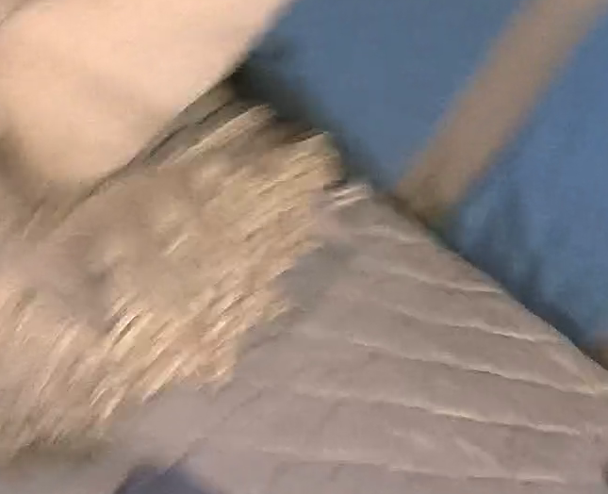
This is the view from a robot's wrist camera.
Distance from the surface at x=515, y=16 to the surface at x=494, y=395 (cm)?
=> 27.6
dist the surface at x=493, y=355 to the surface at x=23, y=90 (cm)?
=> 35.0
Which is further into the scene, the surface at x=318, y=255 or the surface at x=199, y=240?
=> surface at x=318, y=255
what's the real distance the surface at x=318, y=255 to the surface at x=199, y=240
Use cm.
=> 9.6
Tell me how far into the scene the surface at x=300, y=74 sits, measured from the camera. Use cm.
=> 51.9
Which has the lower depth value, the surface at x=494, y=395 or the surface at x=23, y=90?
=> surface at x=23, y=90
